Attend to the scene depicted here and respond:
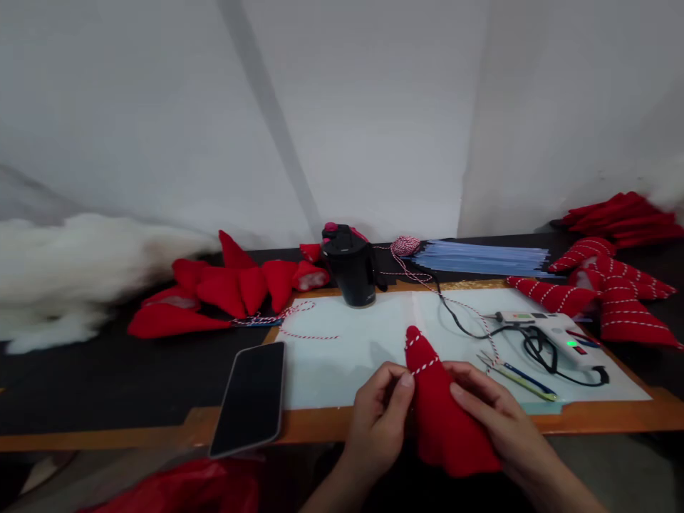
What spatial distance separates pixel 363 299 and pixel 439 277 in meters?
0.202

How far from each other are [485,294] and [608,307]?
192mm

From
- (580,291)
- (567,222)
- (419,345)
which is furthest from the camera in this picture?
(567,222)

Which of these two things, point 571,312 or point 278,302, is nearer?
point 571,312

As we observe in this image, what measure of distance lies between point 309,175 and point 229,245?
1.053 ft

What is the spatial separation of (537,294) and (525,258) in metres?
0.189

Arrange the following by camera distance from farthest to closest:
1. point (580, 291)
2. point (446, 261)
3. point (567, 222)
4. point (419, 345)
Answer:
point (567, 222) > point (446, 261) > point (580, 291) > point (419, 345)

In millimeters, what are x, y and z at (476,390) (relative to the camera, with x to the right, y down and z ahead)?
(151, 202, 229)

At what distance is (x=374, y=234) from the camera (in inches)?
28.53

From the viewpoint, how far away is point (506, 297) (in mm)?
402

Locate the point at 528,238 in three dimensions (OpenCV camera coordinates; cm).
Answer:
(76.8, -10.2, 80.8)

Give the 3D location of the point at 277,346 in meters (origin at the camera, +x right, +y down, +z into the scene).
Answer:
(-0.104, 0.202, 0.407)

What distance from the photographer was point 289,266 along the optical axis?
1.886 ft

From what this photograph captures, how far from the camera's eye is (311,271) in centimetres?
56.0

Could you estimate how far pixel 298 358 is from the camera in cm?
39.3

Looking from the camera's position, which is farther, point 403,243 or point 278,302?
point 403,243

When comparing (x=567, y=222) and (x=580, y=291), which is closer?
(x=580, y=291)

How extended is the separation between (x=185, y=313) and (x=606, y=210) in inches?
43.37

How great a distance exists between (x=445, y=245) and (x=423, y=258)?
10.6cm

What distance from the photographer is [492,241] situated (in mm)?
839

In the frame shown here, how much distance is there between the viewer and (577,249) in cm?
44.5

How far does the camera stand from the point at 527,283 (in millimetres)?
395

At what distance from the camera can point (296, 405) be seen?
0.323 meters
